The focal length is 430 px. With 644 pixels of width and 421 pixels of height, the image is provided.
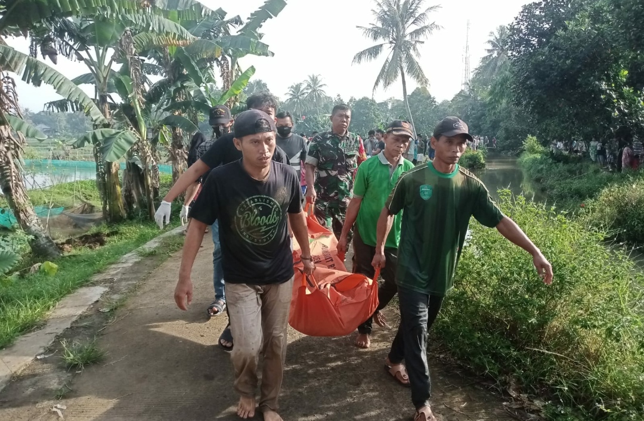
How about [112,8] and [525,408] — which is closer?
[525,408]

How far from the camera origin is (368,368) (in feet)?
10.2

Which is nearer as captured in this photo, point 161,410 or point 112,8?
point 161,410

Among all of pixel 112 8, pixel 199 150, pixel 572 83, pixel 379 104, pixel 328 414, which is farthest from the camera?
pixel 379 104

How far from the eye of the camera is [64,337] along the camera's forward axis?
3557 mm

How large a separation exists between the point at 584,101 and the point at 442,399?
10.8 m

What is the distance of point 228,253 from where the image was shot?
240 cm

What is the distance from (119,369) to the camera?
309 centimetres

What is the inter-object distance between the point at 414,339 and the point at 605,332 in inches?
47.7

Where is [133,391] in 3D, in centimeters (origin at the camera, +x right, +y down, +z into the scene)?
(-123, 118, 283)

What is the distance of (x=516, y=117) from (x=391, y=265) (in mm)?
27246

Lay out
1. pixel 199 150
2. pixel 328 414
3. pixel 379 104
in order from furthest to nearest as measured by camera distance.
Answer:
pixel 379 104, pixel 199 150, pixel 328 414

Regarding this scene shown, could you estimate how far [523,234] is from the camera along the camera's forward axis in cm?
254

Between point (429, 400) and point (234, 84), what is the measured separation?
8626mm

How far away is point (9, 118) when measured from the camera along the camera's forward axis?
22.0 feet

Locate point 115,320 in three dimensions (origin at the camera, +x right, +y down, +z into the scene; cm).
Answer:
(-185, 99, 391)

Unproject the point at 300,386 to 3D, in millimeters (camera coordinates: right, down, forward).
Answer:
(-145, 1173, 2895)

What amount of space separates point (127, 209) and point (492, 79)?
33341mm

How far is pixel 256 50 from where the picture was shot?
1014 cm

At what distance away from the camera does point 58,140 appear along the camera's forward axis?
11531 mm

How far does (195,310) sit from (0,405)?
1.67 meters

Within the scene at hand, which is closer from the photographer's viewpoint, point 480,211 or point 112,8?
point 480,211

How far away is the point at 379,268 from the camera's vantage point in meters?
2.97
